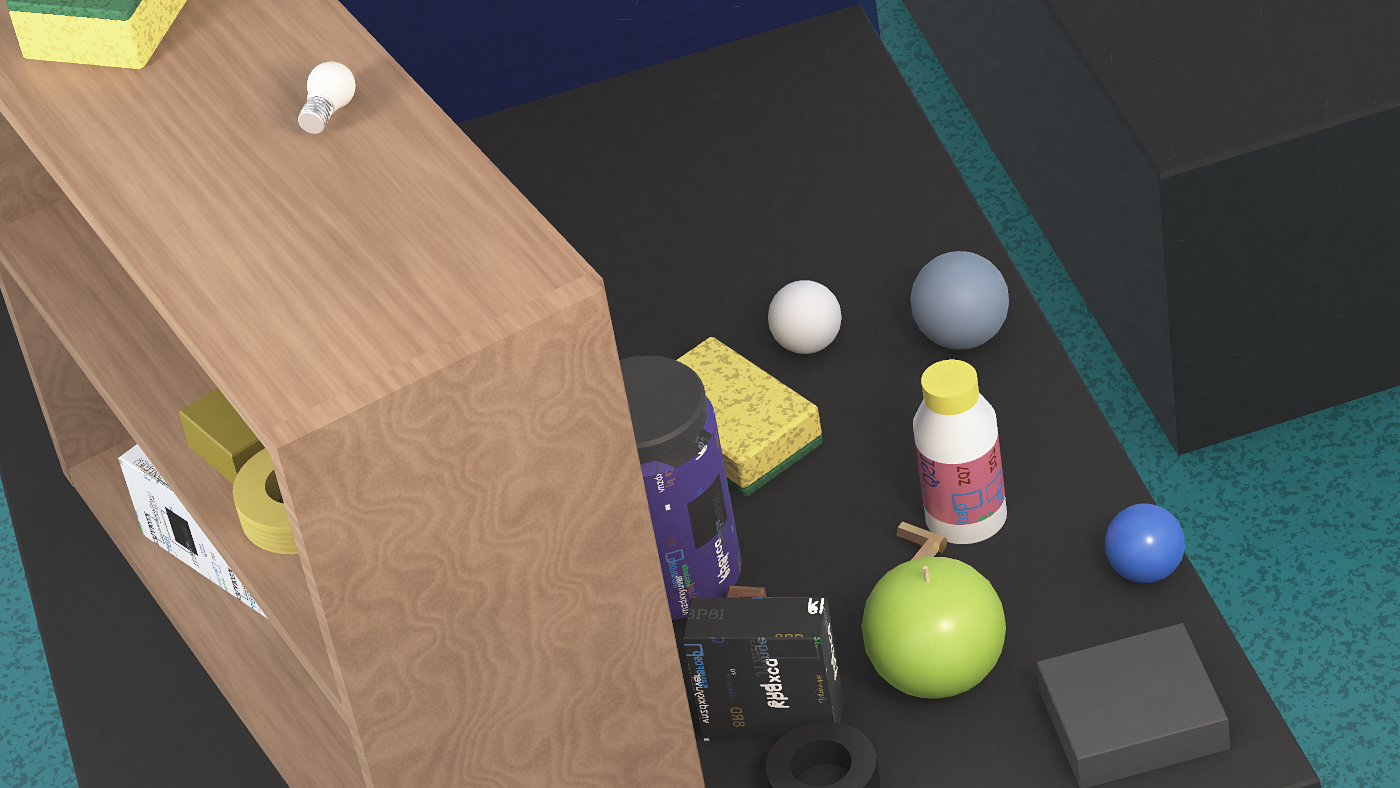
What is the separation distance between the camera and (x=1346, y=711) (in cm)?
296.3

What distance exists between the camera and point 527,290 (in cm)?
175.1

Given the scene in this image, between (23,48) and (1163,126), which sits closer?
(23,48)

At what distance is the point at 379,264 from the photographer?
177.9 centimetres

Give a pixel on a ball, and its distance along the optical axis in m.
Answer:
[804, 317], 2.229 m

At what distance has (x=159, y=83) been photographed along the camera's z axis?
1.904m

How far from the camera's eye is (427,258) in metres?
1.777

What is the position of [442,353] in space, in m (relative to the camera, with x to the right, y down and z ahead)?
(-0.115, -0.018, 1.726)

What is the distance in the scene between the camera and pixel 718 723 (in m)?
2.033

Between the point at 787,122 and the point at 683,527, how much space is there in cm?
43.6

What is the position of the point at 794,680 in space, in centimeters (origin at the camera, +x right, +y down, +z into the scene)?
(4.9, 14.8, 200.3)

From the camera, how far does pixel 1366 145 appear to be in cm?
303.0

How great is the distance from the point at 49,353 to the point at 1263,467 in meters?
1.282

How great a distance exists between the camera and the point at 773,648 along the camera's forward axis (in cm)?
198.8

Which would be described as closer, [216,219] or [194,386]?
[216,219]

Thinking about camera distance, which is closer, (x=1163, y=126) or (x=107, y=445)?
(x=107, y=445)

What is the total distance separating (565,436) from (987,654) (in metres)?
0.333

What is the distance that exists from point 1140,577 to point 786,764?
0.732ft
